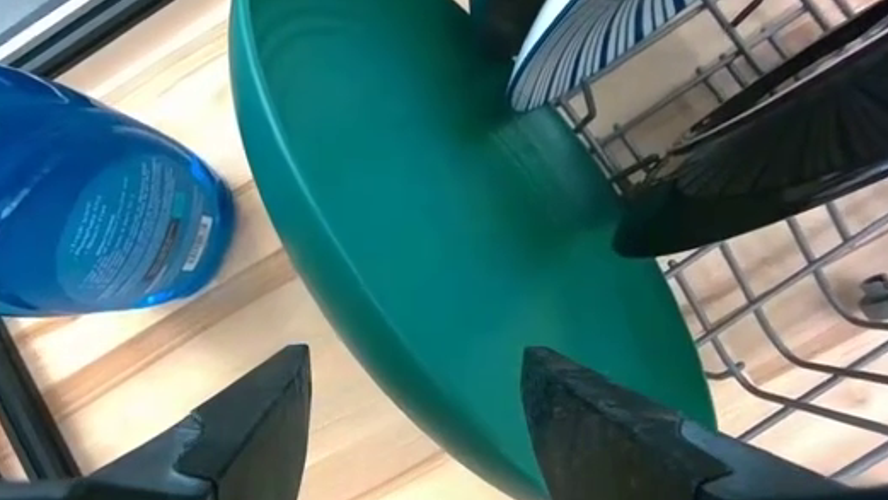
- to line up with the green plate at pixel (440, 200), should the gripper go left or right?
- right
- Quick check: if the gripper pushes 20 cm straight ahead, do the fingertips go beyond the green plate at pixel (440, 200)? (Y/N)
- Y
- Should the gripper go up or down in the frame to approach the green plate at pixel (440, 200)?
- up
